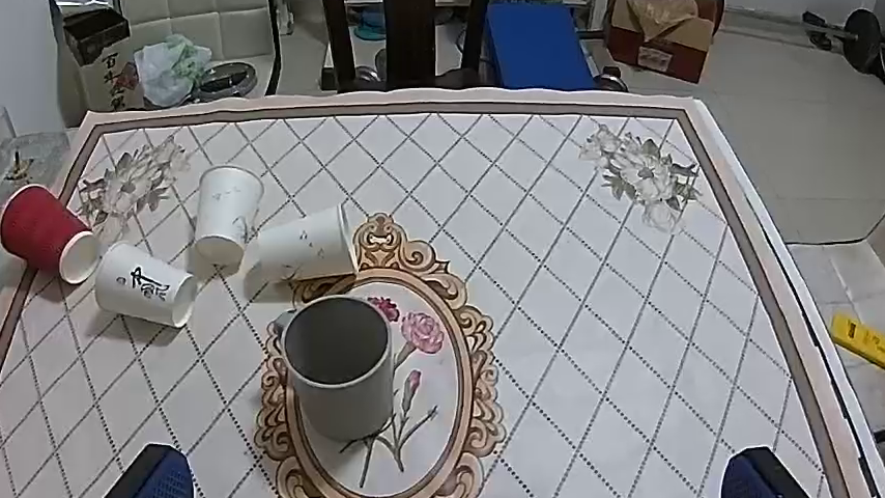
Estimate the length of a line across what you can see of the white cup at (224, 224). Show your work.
Actual size ≈ 10.6 cm
Opposite edges: (217, 266), (235, 167)
Apparent size = √((235 - 217)² + (266 - 167)²) = 101 px
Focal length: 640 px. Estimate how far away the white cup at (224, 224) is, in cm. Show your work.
Distance = focal length × actual size / apparent size = 640 × 10.6 / 101 = 67.2 cm
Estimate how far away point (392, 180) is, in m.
0.739
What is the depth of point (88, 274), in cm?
62.9
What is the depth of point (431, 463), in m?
0.515
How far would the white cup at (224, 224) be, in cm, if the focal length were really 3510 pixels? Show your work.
Distance = focal length × actual size / apparent size = 3510 × 10.6 / 101 = 368.4 cm
